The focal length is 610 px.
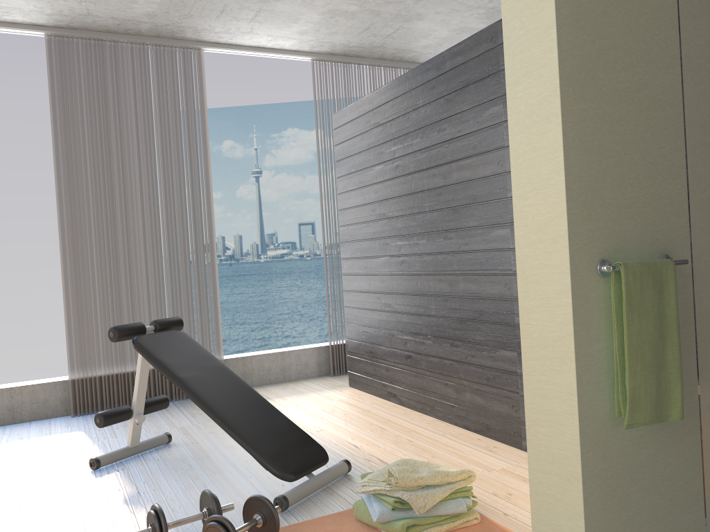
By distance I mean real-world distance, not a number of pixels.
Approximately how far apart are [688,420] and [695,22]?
1.09 metres

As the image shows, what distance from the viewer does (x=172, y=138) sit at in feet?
15.5

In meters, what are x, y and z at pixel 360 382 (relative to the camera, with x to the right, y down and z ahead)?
(0.04, 0.88, 4.65)

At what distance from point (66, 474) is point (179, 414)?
1.16 meters

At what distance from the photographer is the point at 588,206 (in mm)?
1588

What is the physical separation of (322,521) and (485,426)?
1267 millimetres

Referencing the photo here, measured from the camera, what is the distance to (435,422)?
3.68 meters

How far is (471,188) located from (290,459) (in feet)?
5.50

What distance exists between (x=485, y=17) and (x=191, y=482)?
12.5 ft

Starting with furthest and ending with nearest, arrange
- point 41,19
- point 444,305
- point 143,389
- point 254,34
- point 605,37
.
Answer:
point 254,34, point 41,19, point 444,305, point 143,389, point 605,37

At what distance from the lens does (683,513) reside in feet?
5.70

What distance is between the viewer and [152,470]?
312 centimetres

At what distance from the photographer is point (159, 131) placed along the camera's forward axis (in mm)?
4673

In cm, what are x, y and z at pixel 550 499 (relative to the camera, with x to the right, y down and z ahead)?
(53, 64, 167)

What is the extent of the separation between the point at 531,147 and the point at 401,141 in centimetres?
232

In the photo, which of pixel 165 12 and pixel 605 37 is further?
pixel 165 12

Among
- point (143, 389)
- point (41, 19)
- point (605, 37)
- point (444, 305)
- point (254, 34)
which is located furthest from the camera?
point (254, 34)

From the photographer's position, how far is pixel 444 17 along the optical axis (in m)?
4.60

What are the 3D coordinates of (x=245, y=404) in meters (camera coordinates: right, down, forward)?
(-0.52, 0.66, 2.94)

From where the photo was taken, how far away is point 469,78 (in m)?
3.26

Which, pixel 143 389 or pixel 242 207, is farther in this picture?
pixel 242 207

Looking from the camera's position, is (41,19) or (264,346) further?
(264,346)

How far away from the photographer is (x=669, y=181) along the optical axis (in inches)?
68.1
